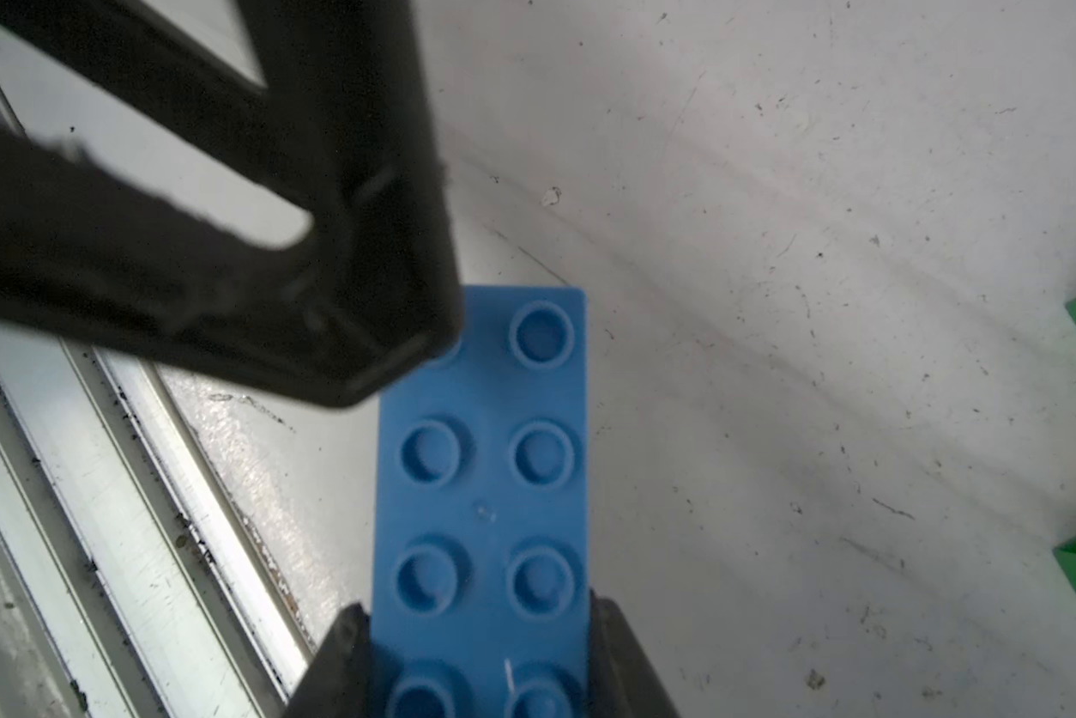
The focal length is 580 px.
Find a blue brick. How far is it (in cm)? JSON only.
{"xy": [480, 623], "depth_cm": 8.3}
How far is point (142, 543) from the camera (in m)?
0.175
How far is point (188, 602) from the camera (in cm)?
17.2
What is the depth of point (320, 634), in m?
0.170
